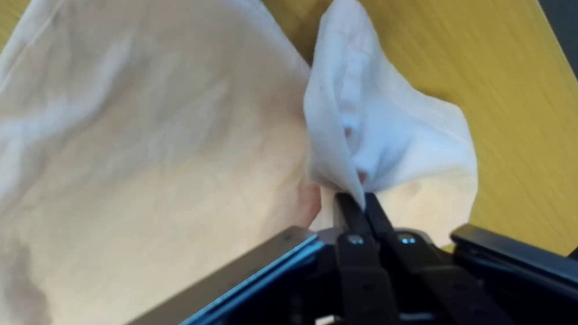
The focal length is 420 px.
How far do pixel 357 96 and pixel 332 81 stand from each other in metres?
0.02

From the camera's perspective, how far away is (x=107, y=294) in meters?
0.21

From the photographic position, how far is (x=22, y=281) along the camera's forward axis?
0.19 meters

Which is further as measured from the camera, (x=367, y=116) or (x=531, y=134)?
(x=531, y=134)

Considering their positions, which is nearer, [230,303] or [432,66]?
[230,303]

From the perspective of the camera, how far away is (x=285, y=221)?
222 mm

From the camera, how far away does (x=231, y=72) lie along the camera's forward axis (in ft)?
0.59

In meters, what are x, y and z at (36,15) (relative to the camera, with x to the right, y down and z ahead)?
(-0.087, -0.050, 0.146)

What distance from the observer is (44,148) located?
165 mm

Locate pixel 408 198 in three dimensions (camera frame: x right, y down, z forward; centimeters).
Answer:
(6.4, 2.0, 22.4)

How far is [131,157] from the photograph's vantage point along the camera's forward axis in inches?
7.19

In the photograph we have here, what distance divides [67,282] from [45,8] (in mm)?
123

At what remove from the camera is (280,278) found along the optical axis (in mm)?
107

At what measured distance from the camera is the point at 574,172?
0.963ft

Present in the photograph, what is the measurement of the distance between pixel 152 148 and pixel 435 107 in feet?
0.45

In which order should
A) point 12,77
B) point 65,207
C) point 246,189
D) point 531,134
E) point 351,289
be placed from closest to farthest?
point 351,289, point 12,77, point 65,207, point 246,189, point 531,134

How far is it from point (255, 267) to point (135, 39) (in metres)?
0.10

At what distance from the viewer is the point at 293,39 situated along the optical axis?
0.19m

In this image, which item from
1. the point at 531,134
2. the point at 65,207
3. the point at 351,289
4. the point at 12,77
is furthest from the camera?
the point at 531,134

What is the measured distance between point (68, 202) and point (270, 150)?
0.301ft

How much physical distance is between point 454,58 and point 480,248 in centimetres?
13.1

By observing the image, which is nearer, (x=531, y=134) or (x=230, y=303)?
(x=230, y=303)

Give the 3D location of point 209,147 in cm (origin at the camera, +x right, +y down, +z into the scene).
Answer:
(-3.6, -0.7, 19.2)
